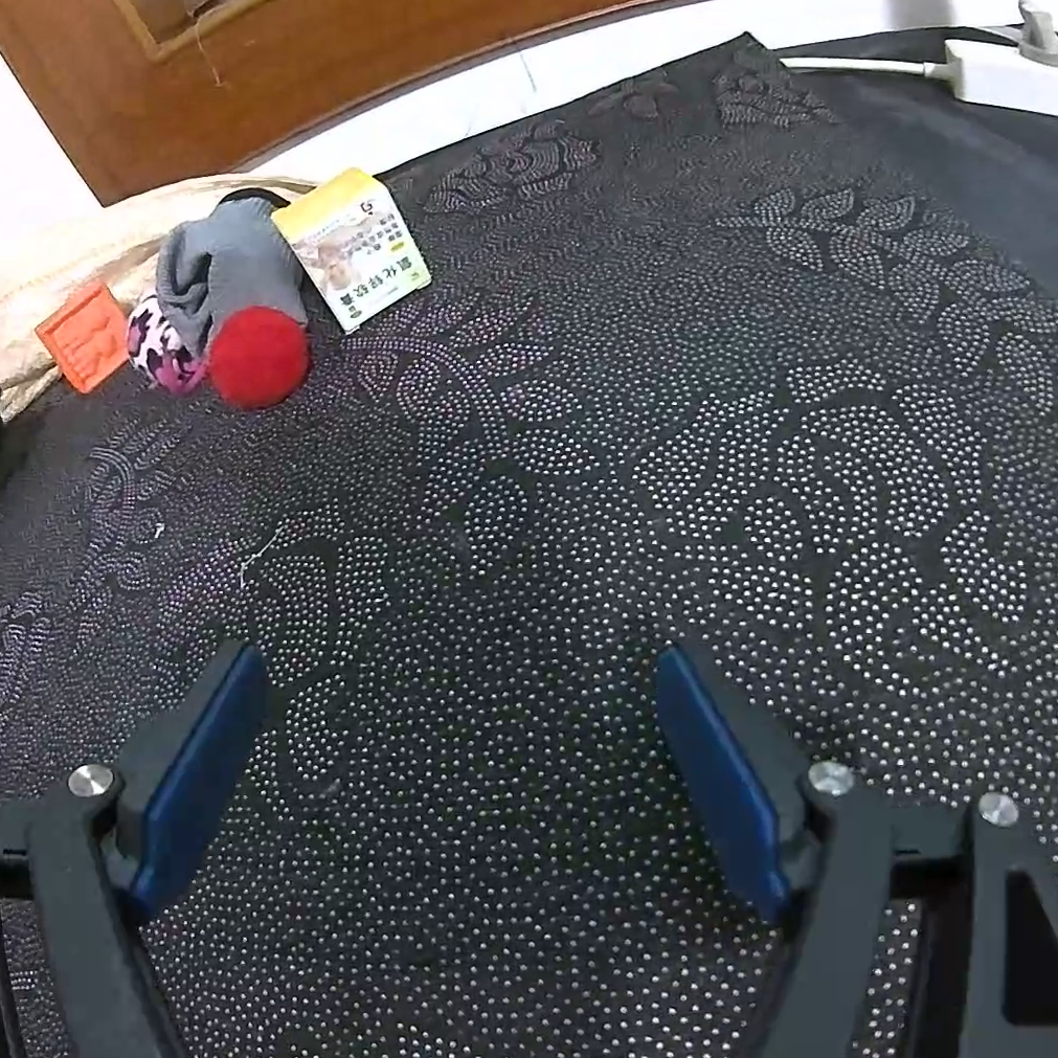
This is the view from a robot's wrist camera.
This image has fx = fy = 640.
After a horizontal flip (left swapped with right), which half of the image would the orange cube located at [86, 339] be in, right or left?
Right.
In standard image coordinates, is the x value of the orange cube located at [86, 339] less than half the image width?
Yes.
